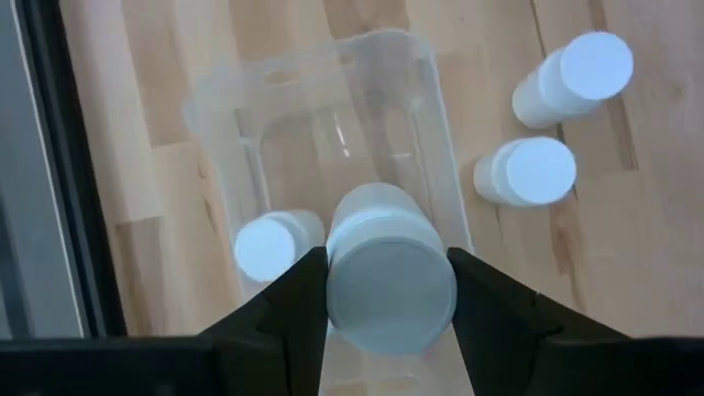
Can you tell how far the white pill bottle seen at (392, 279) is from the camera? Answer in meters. Roughly 0.092 meters.
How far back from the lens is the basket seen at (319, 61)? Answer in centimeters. Its depth is about 26.8 centimeters.
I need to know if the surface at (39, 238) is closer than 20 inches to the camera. yes
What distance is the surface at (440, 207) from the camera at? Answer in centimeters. About 26.1 centimeters.
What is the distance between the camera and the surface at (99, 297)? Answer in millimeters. It's 271 millimeters away.
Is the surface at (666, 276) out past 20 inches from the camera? no
